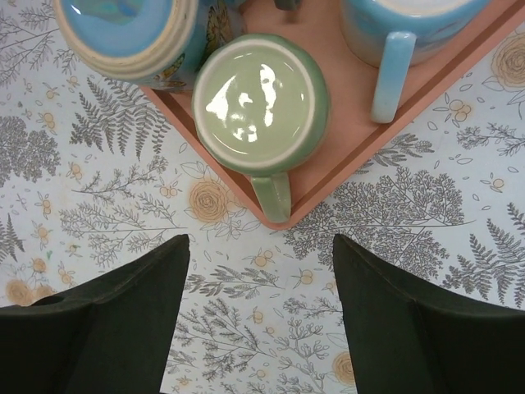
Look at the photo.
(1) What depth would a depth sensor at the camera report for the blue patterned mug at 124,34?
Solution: about 16.4cm
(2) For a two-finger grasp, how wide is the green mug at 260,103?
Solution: about 7.8cm
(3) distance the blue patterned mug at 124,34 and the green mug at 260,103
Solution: about 7.8cm
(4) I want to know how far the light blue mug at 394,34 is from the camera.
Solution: about 16.8cm
